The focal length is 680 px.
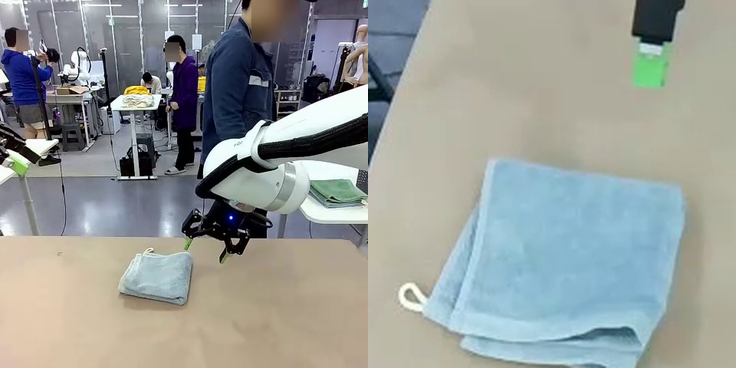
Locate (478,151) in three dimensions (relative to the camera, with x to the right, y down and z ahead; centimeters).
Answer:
(-7.2, -3.2, 66.4)

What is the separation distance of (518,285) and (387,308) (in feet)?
0.387

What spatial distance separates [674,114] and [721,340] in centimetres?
23.8

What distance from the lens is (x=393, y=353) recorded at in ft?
1.825

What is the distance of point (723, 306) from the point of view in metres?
0.543

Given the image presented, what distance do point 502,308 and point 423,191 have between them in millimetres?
151

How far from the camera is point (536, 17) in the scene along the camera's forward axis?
763mm

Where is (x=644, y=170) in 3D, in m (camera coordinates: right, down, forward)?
(0.085, -0.013, 0.630)

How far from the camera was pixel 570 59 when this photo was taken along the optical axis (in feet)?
2.363

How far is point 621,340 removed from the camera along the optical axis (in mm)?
536

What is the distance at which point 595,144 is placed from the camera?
2.137 feet

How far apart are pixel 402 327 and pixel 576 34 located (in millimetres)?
364

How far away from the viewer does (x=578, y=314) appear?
1.814 feet

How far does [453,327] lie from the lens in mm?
560

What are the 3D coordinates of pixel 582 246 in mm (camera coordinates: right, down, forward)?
(26, 53, 589)

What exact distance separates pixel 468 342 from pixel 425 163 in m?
0.197

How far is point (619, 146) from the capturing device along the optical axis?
64.6 cm
